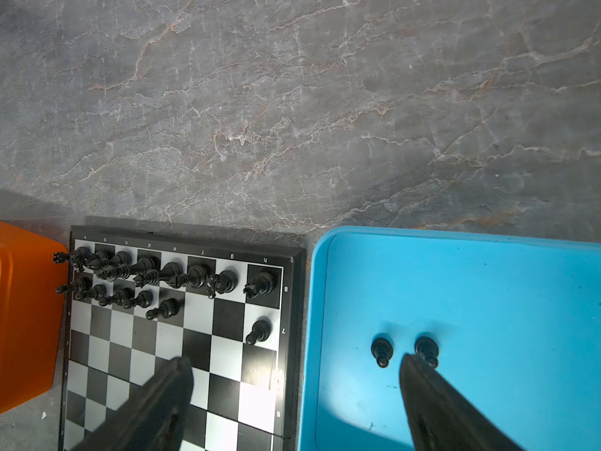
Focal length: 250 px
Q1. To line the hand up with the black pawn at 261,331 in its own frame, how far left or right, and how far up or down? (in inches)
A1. 0.9 in left; 2.9 in down

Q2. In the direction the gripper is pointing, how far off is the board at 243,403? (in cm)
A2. approx. 6.5 cm

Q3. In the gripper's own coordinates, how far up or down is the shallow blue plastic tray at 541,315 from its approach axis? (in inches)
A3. 1.3 in down

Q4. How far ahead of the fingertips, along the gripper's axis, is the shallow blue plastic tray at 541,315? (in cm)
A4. approx. 5.6 cm

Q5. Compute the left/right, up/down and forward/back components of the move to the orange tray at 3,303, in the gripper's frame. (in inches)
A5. 11.8 in left; 3.9 in down; 5.5 in forward

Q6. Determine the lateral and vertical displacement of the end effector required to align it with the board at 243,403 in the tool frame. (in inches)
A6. 1.6 in left; 5.3 in down

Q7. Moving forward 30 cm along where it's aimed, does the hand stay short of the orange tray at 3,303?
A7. no

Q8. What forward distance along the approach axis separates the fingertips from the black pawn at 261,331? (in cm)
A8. approx. 8.1 cm

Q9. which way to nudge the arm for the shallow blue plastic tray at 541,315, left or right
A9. right

